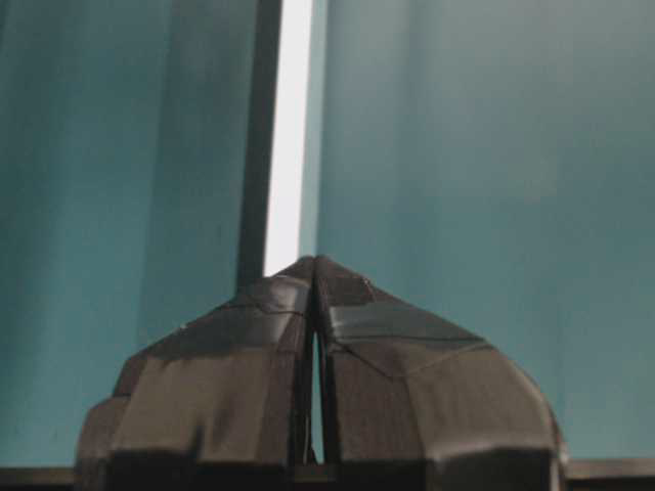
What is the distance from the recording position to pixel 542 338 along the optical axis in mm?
357

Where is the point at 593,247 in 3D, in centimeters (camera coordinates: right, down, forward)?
(15.8, 0.3, 37.0)

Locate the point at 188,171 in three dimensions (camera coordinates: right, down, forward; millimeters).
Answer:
(-72, -39, 367)

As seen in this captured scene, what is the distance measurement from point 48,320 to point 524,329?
0.256m

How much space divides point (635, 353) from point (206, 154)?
0.866ft

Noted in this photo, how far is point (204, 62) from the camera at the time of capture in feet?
1.249

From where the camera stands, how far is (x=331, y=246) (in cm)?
36.2

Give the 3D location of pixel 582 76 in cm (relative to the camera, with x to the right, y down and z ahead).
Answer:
(16.2, -10.0, 39.4)

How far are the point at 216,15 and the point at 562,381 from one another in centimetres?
28.7

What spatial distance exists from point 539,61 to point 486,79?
1.42 inches

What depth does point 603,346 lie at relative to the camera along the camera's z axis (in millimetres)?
359

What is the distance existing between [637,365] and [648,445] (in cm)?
4.3

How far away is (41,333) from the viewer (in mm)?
341

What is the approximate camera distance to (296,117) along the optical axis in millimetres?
371

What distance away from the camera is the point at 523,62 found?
15.50 inches

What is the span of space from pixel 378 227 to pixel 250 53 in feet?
0.420

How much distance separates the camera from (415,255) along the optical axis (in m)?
0.364

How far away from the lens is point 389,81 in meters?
0.386
